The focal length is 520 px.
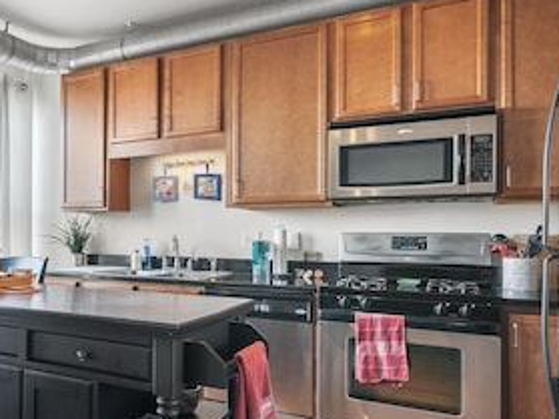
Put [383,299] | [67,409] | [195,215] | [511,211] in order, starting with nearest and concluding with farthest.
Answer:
[67,409] → [383,299] → [511,211] → [195,215]

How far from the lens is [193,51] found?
3709mm

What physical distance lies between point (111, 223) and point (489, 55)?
2.95 metres

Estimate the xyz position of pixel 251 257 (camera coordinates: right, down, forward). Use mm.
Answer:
(-238, 356, 3839)

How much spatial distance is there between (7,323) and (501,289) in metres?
2.47

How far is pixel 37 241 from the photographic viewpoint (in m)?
4.38

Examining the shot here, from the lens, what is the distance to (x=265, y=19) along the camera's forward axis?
347 cm

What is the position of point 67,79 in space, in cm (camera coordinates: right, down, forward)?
(-177, -108, 407)

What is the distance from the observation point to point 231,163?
11.7 feet

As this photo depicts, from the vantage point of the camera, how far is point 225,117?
12.0ft

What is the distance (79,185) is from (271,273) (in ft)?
5.75

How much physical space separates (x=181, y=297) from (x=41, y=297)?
21.6 inches

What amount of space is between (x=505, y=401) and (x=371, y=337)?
63 centimetres

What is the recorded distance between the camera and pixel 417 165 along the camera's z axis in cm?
321

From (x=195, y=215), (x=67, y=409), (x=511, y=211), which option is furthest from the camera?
(x=195, y=215)

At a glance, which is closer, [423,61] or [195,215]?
[423,61]

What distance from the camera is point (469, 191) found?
3116 mm

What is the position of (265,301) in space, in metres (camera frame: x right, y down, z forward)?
(-0.11, 0.54, 3.07)

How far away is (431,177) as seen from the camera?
3184 mm

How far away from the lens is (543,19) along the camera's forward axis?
10.1 feet

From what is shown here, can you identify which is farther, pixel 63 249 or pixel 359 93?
pixel 63 249

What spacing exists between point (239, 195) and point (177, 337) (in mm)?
2160

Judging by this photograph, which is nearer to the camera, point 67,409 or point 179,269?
point 67,409
